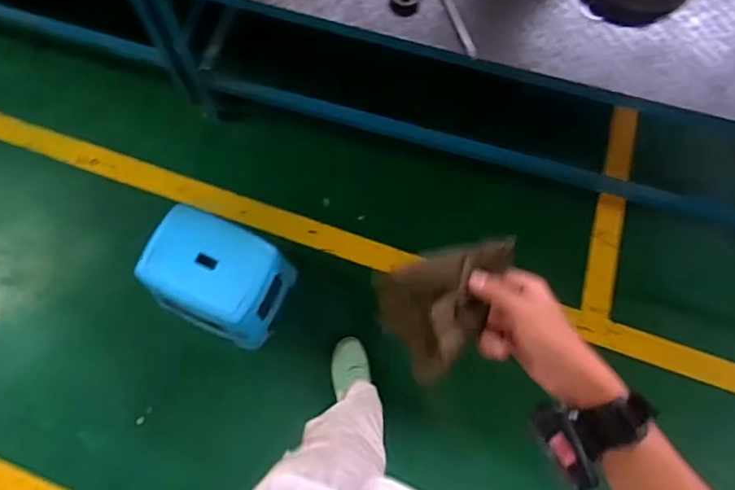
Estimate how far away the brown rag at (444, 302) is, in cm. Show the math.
Edges: (434, 250), (433, 384)
Real size ≈ 13.4 cm
Apparent size = √((434 − 433)² + (384 − 250)²) = 134 px
Focal length ≈ 540 px
Distance from the camera = focal length × real size ÷ apparent size = 540 × 13.4 ÷ 134 = 54.0 cm
